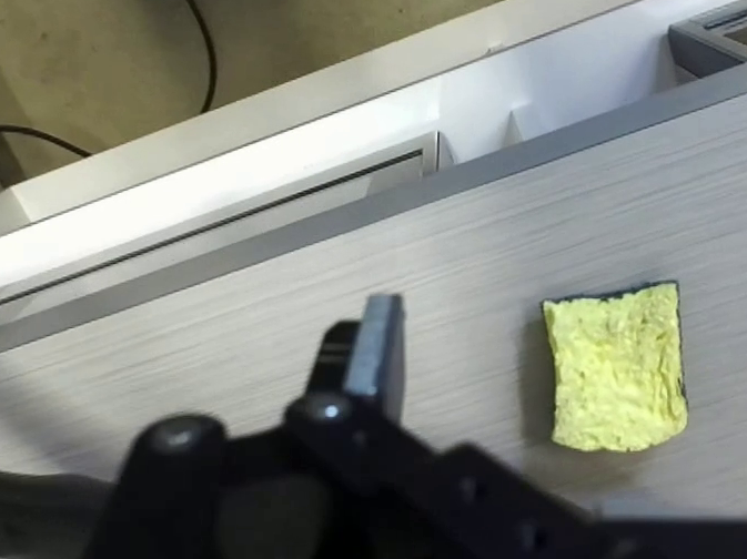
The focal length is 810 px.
Query: For a 3 cm opening, is the sponge narrow enough?
Result: no
Query: How far back from the lens is the sponge? In cm, please.
Result: Looks like 32.4 cm.
